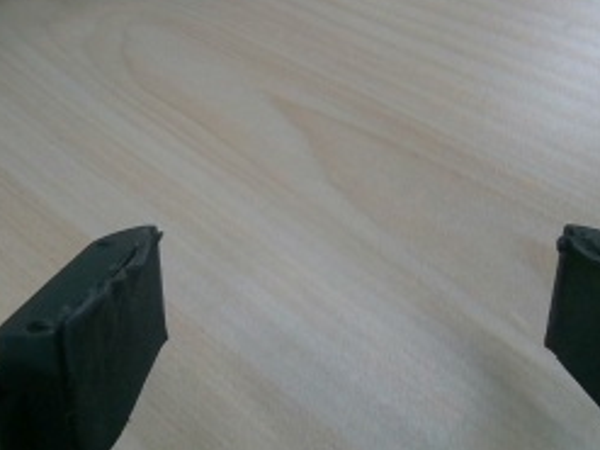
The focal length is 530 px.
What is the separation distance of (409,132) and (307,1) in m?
0.074

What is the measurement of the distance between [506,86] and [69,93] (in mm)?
147

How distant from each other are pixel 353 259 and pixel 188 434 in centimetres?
5.9

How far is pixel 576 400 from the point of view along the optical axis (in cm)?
11.9

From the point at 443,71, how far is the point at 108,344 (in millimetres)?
143

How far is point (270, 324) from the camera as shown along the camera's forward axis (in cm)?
13.3

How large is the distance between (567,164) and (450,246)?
0.047 m

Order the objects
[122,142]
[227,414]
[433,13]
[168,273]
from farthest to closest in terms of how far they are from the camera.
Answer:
[433,13]
[122,142]
[168,273]
[227,414]

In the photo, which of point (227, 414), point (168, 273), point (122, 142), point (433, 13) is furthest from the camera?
point (433, 13)

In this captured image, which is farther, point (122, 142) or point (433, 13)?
point (433, 13)

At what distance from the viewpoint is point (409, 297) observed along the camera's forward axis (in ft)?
0.441

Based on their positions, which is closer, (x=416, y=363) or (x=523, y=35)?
(x=416, y=363)

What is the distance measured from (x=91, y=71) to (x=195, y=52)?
0.122 ft

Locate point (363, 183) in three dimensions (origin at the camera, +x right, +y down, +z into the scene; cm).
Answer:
(1.9, -1.2, 15.4)

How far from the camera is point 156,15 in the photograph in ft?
0.655

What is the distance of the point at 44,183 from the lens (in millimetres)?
160

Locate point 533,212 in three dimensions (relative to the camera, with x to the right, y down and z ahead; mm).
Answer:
(65, -3, 145)

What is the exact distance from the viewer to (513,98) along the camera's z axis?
0.168m

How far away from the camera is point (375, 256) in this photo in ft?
0.463

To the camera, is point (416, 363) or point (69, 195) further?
point (69, 195)

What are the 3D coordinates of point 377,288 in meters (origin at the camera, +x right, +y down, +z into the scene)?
(0.020, 0.016, 0.136)

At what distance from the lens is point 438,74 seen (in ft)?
0.574

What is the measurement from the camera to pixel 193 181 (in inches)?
6.20
